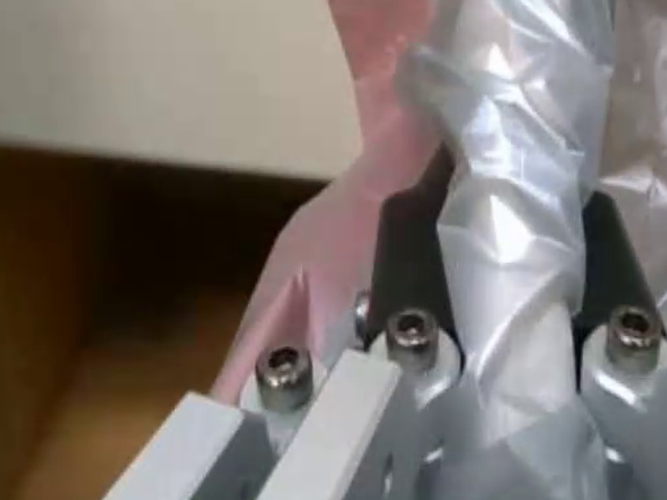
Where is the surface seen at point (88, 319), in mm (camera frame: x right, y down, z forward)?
(-196, 40, 563)

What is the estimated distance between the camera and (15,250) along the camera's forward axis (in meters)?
0.43

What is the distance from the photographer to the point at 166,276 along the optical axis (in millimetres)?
619

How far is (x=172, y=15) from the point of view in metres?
0.29

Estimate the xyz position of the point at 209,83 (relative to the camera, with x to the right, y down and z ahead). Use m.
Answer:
(-0.056, -0.058, 0.303)

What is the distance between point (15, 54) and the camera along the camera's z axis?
0.996 ft

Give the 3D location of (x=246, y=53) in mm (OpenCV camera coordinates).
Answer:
(-39, -67, 295)

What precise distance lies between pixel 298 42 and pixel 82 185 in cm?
29.5

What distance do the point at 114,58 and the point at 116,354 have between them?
0.947ft

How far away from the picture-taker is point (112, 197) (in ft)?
1.95

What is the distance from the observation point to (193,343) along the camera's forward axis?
1.865 feet

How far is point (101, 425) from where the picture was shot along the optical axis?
0.51 metres

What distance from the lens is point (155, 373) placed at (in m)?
0.54

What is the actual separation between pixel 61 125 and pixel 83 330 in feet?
0.86

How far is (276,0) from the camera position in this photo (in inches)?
11.15
